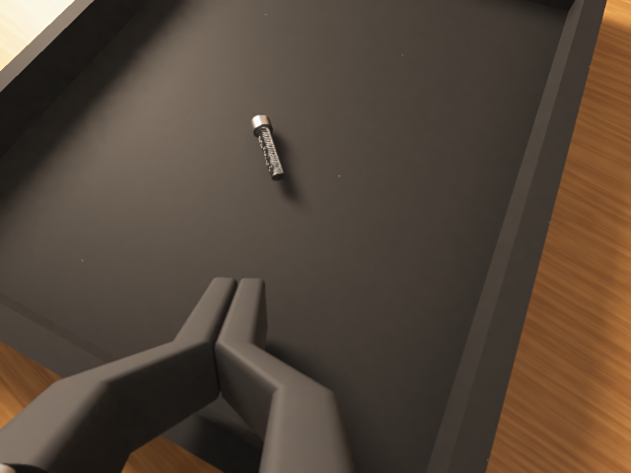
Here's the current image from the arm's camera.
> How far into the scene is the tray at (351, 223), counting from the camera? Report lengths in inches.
5.2 in
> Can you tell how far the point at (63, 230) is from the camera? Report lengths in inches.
5.3 in
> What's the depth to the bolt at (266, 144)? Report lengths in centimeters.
14.0 cm
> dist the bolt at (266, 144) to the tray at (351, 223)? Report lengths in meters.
0.043 m
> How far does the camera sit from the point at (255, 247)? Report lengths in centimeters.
13.0 cm
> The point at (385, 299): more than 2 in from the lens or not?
Yes
